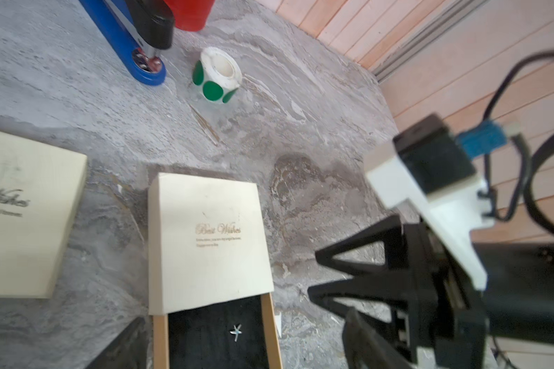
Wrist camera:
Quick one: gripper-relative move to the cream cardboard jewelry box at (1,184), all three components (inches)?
Left: 5.0 inches; up: 1.4 inches; forward: 1.9 inches.

